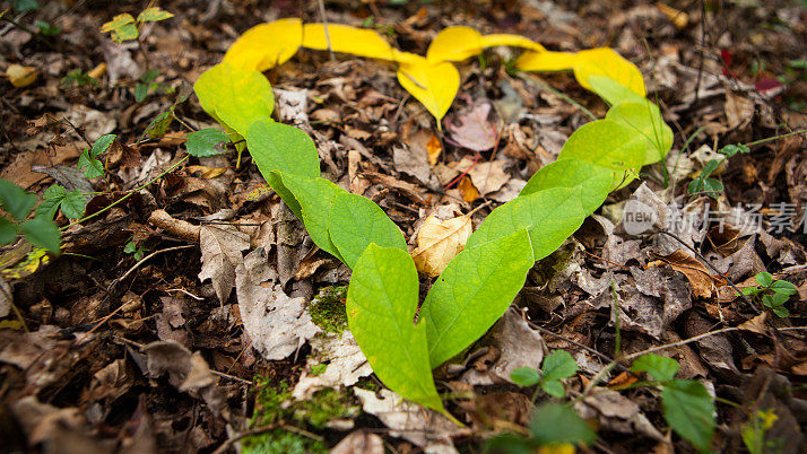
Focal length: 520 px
Would the green leaf at (391, 323) make it through a 20 millimeters-wide passage?
No
What is the depth value of the pale dry leaf at (413, 422) in mm?
394 millimeters
how far away is the dry fallen leaf at (270, 310) from the green leaf at (391, 323)
(in mm)
123 millimeters
